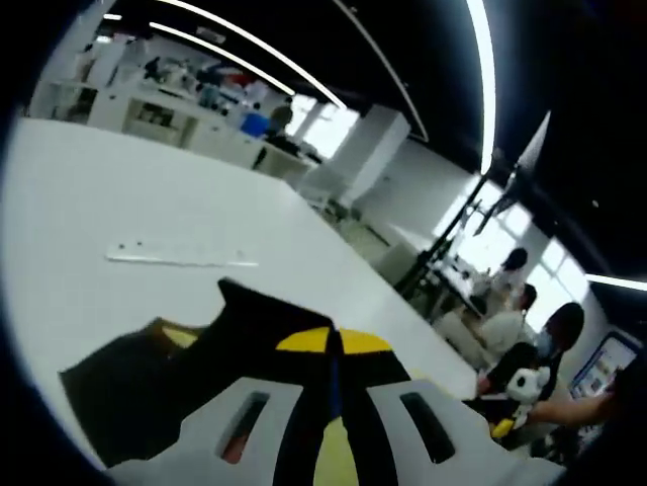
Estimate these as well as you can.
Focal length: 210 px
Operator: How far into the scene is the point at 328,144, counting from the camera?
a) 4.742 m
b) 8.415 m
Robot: a
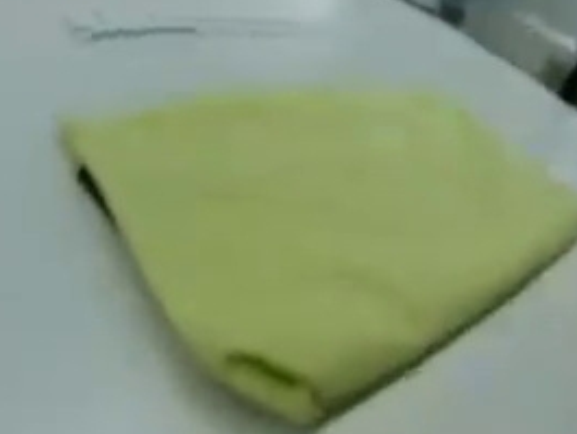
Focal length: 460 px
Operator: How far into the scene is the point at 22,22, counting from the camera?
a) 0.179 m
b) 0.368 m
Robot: b
